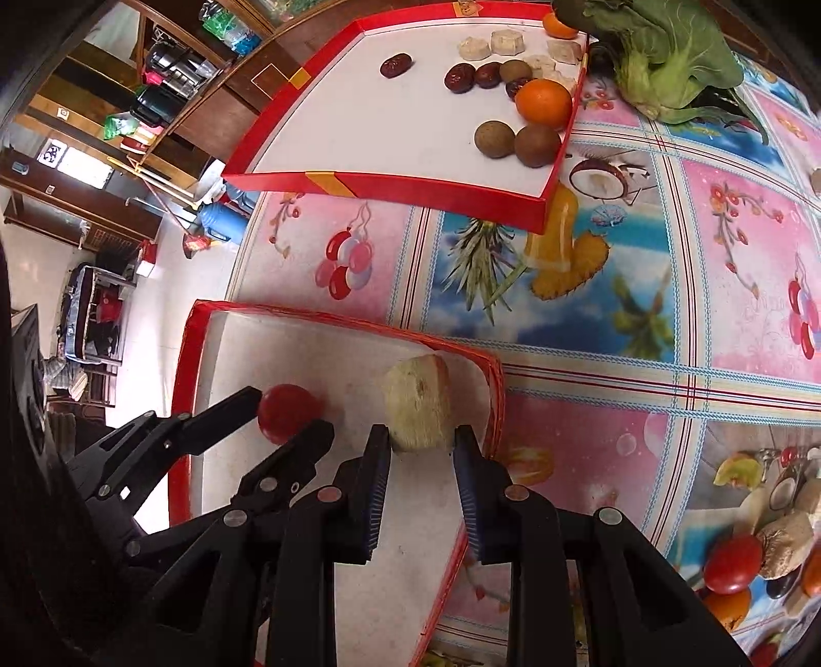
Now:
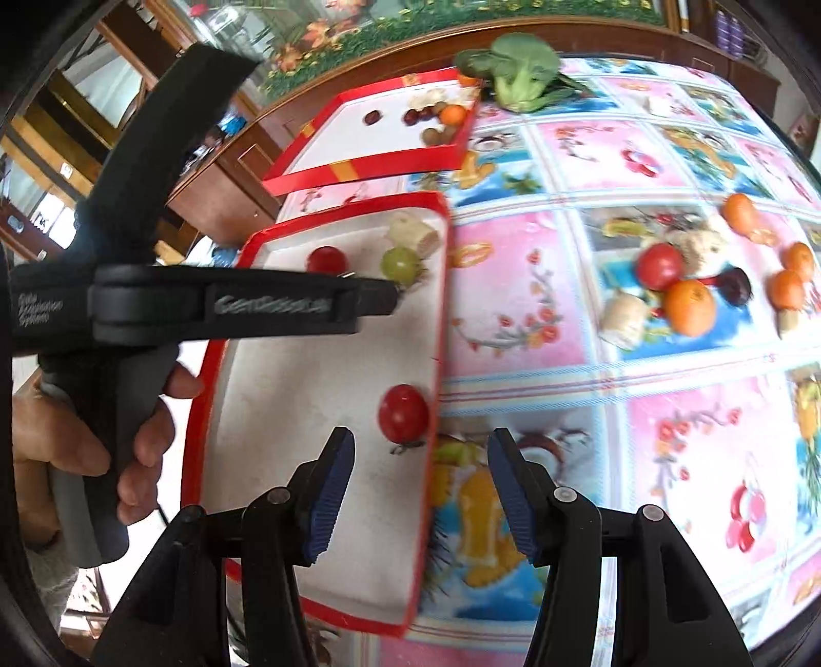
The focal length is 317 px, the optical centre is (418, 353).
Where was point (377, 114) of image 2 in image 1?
[406, 61]
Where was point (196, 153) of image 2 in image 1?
[205, 75]
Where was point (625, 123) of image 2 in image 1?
[794, 208]
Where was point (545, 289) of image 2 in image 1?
hidden
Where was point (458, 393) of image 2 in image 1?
[447, 625]
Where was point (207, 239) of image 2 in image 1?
[219, 163]
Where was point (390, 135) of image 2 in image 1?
[423, 107]
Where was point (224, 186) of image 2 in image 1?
[236, 110]
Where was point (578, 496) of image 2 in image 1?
on the gripper
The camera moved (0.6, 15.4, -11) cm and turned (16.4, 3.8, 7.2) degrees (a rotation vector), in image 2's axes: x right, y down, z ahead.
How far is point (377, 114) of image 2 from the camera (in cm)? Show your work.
Match in image 1: (406, 61)
Lens distortion: too large to triangulate
Depth by eye ≈ 34.6 cm
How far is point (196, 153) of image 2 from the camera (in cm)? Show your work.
Match in image 1: (205, 75)
Lens distortion: too large to triangulate
Depth by eye ≈ 99.3 cm
